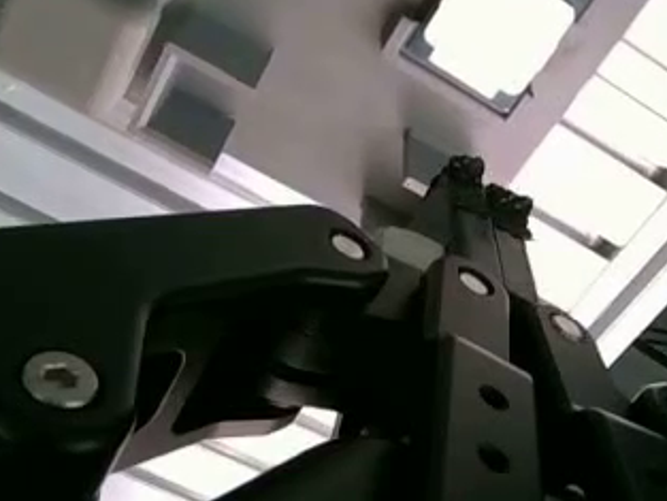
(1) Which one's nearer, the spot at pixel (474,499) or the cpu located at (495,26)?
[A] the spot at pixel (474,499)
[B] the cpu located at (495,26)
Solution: [A]
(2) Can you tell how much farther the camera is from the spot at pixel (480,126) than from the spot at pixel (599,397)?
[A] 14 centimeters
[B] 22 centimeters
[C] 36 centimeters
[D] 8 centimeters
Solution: [B]
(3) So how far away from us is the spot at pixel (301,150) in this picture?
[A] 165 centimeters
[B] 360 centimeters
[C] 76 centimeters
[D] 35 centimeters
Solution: [D]
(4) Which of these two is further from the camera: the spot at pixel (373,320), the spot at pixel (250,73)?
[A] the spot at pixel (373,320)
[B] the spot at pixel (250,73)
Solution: [B]
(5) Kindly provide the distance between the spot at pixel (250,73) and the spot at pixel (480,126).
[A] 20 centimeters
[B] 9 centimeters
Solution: [B]
